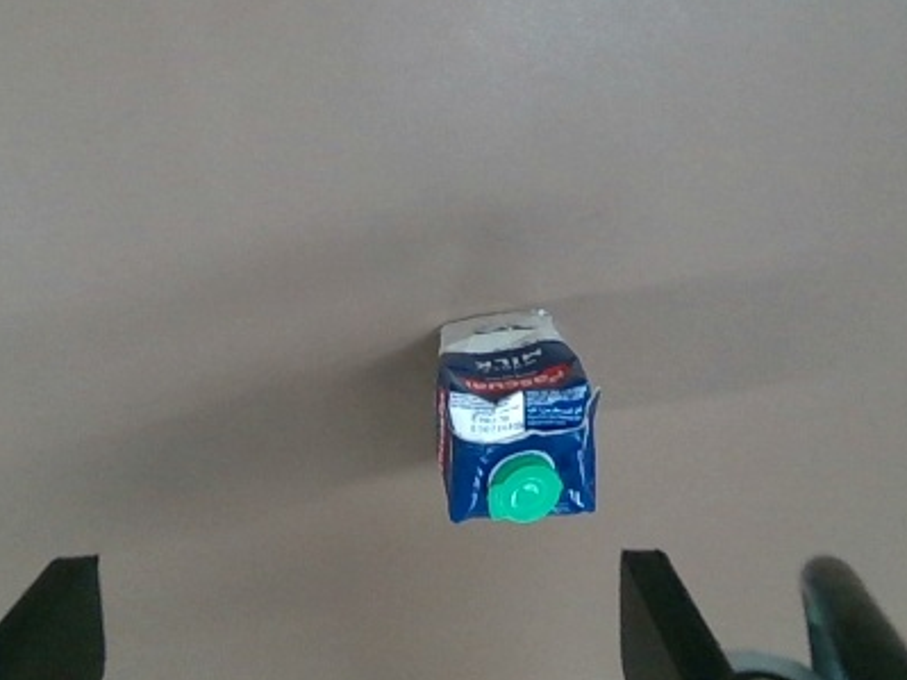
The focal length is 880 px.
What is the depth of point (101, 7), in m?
0.57
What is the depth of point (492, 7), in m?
0.56
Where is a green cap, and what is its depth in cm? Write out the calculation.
Pixel: (528, 487)
Edges: (489, 486), (562, 486)
Apparent size = 562 - 489 = 73 px
Physical size ≈ 3.4 cm
Depth = focal length × physical size / apparent size = 880 × 3.4 / 73 = 41.0 cm
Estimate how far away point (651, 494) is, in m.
0.61
